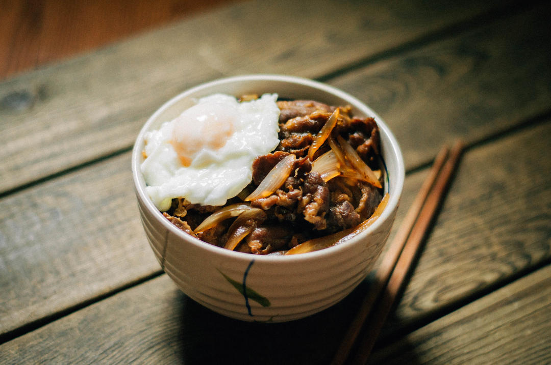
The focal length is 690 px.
Which one's nearer, the white ceramic bowl located at <266, 273> or the spot at pixel <41, 226>? Answer: The white ceramic bowl located at <266, 273>
In this image, is the sliced onion located at <339, 234> over 27cm away from the camera? Answer: Yes
Tell me how far into the scene the poached egg located at <209, 150> sits, measured from the camera. Measure in cm. Answer: 37.3cm
How far away does the spot at pixel <77, 226> sit from the point where this was shot (cm)? Answer: 44.6cm
Please compute the straight-line distance between the white ceramic bowl located at <266, 273> and the poached egg located at <209, 150>. Measure in cm. Answer: 8.1cm
Say the depth of the spot at pixel <278, 153>. Measure in cm. Answer: 36.7cm
